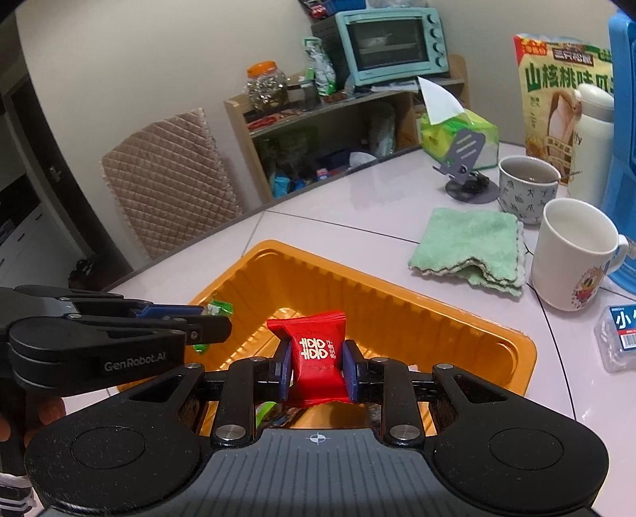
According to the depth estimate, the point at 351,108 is 119.7 cm from the camera.
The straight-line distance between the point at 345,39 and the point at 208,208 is 78.8 cm.
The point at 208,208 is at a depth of 102.9 cm.
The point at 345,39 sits 77.2 cm from the camera.
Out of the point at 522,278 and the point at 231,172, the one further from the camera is the point at 231,172.
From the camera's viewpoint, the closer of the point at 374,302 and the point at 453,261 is the point at 374,302.
